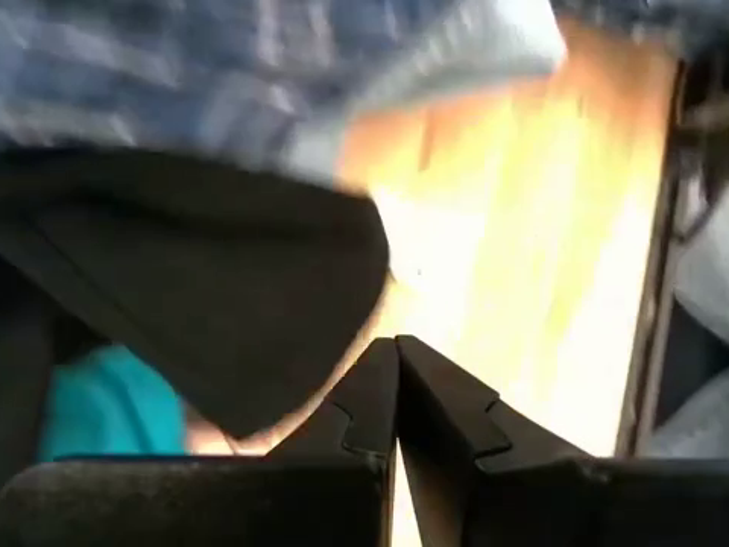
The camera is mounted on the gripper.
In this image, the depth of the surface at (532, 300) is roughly 28.3 cm.
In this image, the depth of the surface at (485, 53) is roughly 21.4 cm.
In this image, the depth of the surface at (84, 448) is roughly 18.7 cm.
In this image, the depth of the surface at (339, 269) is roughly 25.2 cm.
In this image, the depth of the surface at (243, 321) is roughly 23.1 cm.
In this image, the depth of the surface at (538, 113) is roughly 30.3 cm.
